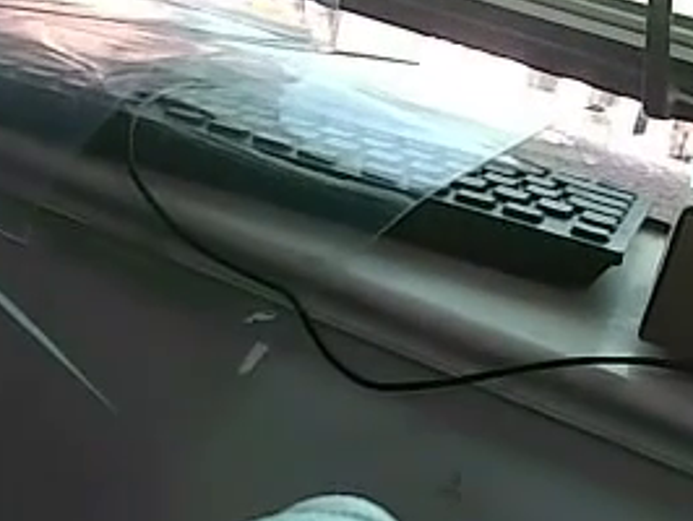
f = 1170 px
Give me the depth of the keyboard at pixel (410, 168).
Approximately 18.5 inches.
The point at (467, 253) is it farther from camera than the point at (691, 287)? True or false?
True.
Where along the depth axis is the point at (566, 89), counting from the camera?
Approximately 31.2 inches.
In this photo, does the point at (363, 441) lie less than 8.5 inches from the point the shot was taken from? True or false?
False.
